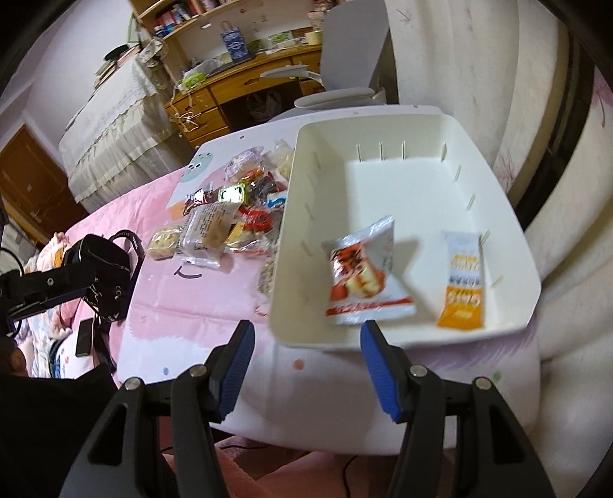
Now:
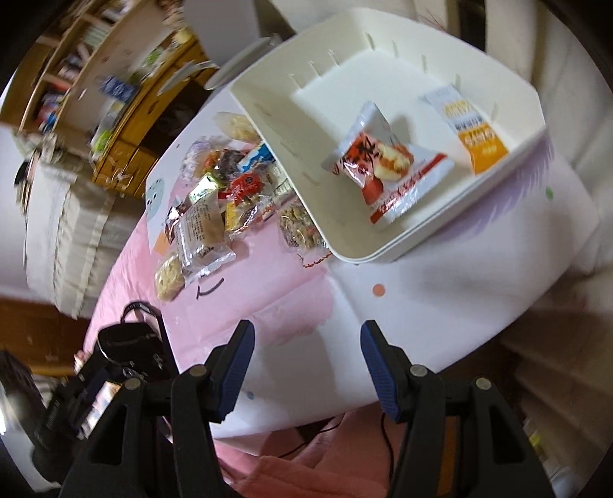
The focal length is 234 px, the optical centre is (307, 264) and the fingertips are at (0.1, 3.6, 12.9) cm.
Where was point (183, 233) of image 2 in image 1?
[194, 220]
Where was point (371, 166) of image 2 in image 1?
[351, 273]
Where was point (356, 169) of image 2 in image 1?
[340, 267]
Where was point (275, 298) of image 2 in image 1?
[225, 317]
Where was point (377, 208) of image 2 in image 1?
[335, 307]
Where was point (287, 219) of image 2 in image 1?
[267, 269]
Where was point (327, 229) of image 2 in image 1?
[279, 300]
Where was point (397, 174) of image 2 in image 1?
[363, 293]
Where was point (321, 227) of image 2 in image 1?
[274, 300]
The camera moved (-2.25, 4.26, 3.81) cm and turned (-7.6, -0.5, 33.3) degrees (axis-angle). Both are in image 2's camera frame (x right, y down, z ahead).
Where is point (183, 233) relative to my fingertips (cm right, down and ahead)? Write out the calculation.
Match in image 1: (194, 220)
Lens distortion: too large to triangulate
Estimated depth ~ 30.1 cm
Right of the camera ~ -17.8 cm
Down from the camera ~ -4.3 cm
Offset = (right, down, depth) - fingertips = (-17.8, -4.3, 30.1) - (0.1, 3.6, 12.9) = (-17.9, -7.9, 17.2) cm
Between the fingers? no
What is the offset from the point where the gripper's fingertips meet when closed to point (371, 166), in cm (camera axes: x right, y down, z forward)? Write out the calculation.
Match in image 1: (351, 273)
Lens distortion: too large to triangulate
Estimated depth ~ 19.2 cm
Right of the camera ~ 5.7 cm
Down from the camera ~ -8.8 cm
Offset = (right, down, depth) - fingertips = (5.7, -8.8, 19.2) - (0.1, 3.6, 12.9) = (5.6, -12.4, 6.3) cm
Between the fingers? no
